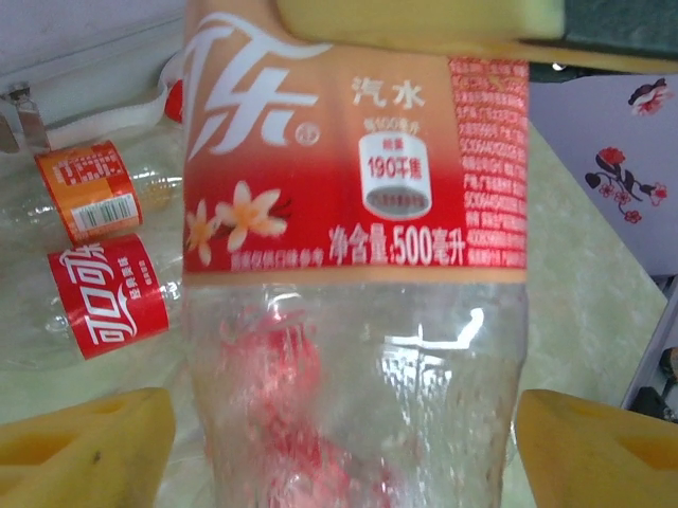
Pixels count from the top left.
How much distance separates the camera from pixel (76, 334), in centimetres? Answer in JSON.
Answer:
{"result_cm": 21.0}
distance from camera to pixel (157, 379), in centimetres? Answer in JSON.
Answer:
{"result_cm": 26.5}
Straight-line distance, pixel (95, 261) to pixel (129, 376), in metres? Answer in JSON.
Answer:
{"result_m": 0.083}
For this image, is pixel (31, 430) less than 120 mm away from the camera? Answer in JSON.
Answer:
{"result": true}
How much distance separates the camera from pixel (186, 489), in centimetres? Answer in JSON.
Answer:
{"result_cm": 25.2}
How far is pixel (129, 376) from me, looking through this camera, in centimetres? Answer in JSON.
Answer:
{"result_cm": 25.9}
